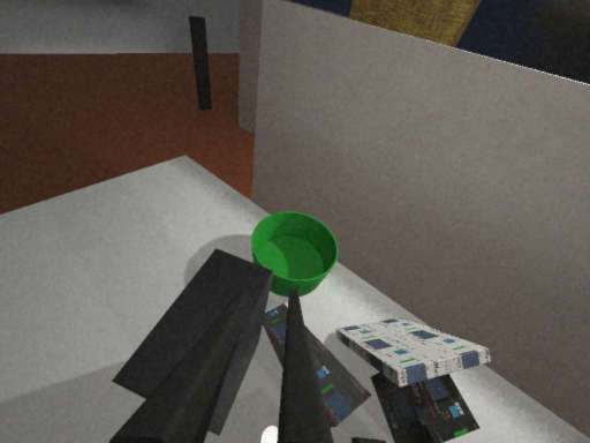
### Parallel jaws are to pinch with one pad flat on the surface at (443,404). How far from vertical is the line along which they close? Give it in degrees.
0°.

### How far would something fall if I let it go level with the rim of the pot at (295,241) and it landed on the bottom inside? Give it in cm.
6.0 cm.

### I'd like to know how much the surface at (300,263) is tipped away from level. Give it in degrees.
0°.

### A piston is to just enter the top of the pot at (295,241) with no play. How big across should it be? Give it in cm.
14.1 cm.

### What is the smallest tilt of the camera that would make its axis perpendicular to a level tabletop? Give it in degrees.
46°.

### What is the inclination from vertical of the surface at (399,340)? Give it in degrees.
36°.

